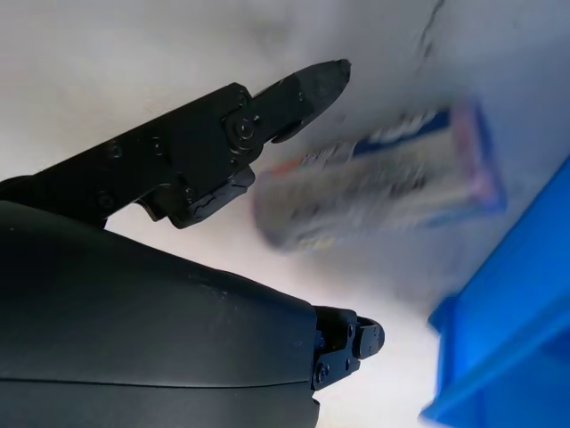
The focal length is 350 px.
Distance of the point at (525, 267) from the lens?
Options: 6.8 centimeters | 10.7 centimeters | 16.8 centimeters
16.8 centimeters

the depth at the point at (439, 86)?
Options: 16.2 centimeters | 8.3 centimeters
16.2 centimeters

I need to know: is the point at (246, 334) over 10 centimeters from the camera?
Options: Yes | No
No

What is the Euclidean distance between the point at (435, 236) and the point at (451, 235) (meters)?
0.009 meters.

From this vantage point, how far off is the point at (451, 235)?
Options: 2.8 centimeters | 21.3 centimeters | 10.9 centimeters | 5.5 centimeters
21.3 centimeters

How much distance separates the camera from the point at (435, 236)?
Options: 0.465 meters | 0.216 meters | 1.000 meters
0.216 meters

